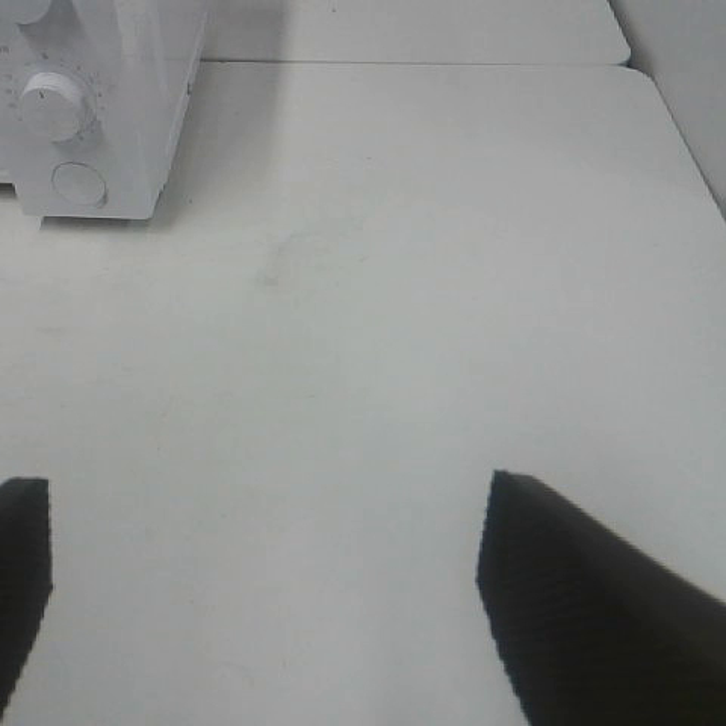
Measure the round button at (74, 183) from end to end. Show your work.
Physical size ≈ 3.5 cm
Edges: (53, 183), (105, 183)
Size in pixels = 105 − 53 = 52 px
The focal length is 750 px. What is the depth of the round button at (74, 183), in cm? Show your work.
Distance from the camera = focal length × physical size ÷ size in pixels = 750 × 3.5 ÷ 52 = 50.5 cm
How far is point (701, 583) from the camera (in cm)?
36.9
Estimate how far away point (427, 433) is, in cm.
42.8
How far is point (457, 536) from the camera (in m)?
0.387
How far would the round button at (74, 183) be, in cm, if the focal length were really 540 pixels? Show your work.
Distance from the camera = focal length × physical size ÷ size in pixels = 540 × 3.5 ÷ 52 = 36.3 cm
